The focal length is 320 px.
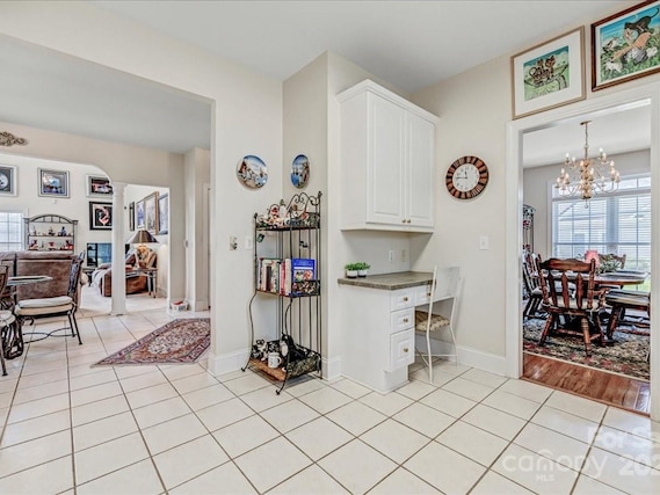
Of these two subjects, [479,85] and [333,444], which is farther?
[479,85]

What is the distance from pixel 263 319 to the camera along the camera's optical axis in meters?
3.08

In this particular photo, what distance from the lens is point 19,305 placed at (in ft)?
11.1

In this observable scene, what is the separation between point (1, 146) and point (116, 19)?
10.00ft

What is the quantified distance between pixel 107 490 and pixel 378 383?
1.67 m

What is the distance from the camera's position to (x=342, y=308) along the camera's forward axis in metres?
2.73

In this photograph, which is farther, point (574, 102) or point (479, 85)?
point (479, 85)

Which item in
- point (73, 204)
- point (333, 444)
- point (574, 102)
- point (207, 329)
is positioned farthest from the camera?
point (73, 204)

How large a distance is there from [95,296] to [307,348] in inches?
248

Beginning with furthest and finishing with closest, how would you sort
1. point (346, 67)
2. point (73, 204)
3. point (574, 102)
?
point (73, 204)
point (346, 67)
point (574, 102)

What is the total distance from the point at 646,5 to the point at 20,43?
3893 mm

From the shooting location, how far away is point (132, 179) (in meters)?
5.00

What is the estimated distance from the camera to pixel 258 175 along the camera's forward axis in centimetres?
296

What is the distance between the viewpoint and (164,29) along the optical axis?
242 centimetres

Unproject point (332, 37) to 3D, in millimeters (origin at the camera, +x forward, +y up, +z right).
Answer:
(2479, 1614, 20)

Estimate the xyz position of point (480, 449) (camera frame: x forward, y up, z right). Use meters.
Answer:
(1.71, -1.08, 0.81)

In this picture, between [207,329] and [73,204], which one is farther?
[73,204]

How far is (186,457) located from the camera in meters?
1.67

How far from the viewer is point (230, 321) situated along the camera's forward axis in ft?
9.31

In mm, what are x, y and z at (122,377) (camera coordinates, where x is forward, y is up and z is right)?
(2712, -1078, -1720)

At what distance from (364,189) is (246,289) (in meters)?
1.39

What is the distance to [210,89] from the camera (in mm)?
2713

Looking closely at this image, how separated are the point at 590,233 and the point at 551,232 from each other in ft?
2.03
